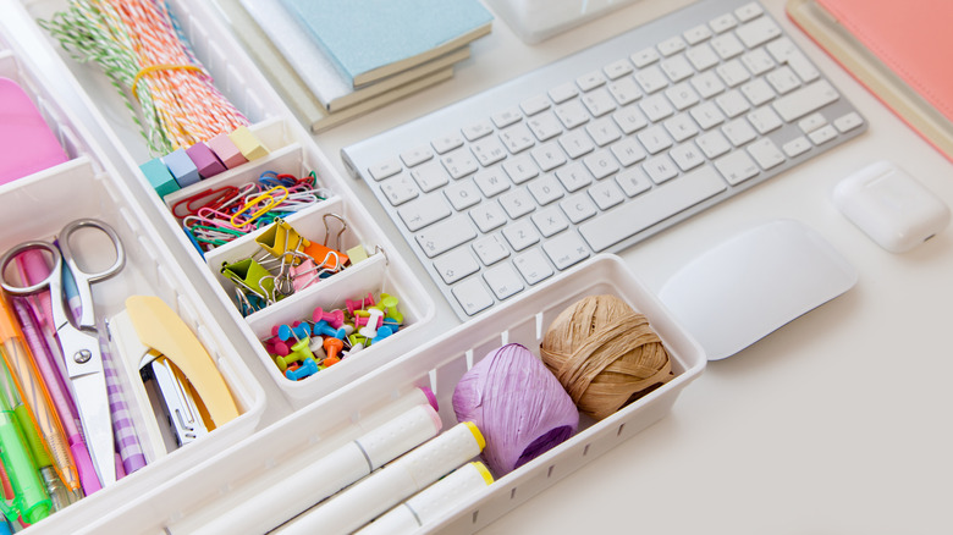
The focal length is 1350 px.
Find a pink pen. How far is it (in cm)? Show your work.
Location: (53, 369)
Edge pixels: (21, 254), (89, 494)
Span in the image = sqrt((89 - 21)^2 + (494 - 254)^2) = 249 px
Real span ≈ 13.6 cm
Distance from the camera = focal length * real span / span in the image = 1350 * 13.6 / 249 = 73.7 cm
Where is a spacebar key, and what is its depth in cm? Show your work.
Location: (651, 208)
Edge pixels: (585, 240), (720, 176)
Span in the image = sqrt((720 - 585)^2 + (240 - 176)^2) = 149 px
Real span ≈ 9.3 cm
Distance from the camera = focal length * real span / span in the image = 1350 * 9.3 / 149 = 84.3 cm
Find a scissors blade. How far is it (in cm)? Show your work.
Location: (91, 397)
Edge pixels: (69, 324), (110, 483)
Span in the image = sqrt((110 - 69)^2 + (483 - 324)^2) = 164 px
Real span ≈ 8.8 cm
Distance from the camera = focal length * real span / span in the image = 1350 * 8.8 / 164 = 72.4 cm
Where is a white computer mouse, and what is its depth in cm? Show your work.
Location: (756, 286)
Edge pixels: (676, 315), (839, 254)
Span in the image = sqrt((839 - 676)^2 + (315 - 254)^2) = 174 px
Real span ≈ 10.3 cm
Distance from the camera = focal length * real span / span in the image = 1350 * 10.3 / 174 = 79.9 cm
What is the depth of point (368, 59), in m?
0.846
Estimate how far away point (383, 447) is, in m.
0.688
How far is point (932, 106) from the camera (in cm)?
90.0
